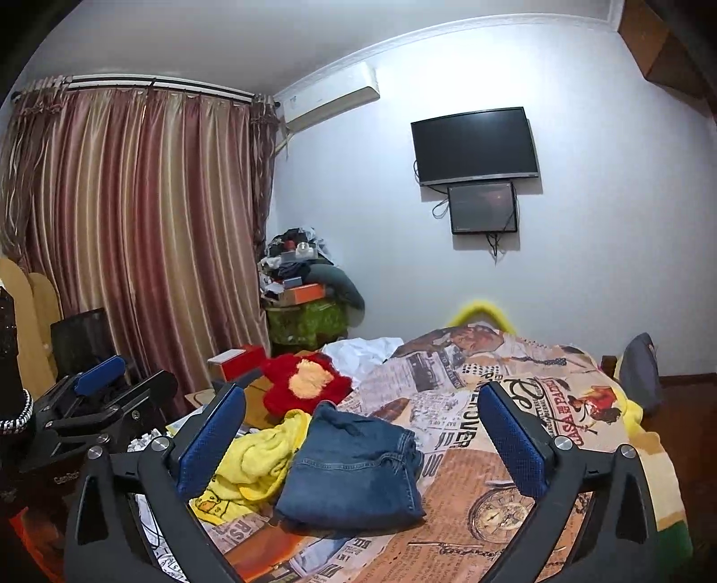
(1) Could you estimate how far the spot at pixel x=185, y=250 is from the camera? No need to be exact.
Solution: 61 inches.
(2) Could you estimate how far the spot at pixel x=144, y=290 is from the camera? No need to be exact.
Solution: 52 inches.
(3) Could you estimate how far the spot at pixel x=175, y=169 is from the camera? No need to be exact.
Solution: 57 inches.
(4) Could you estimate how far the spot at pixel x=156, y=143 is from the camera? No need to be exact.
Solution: 50 inches.
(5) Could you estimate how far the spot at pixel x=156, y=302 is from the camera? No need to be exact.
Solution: 55 inches.
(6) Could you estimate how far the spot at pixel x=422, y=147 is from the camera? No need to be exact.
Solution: 59 inches.
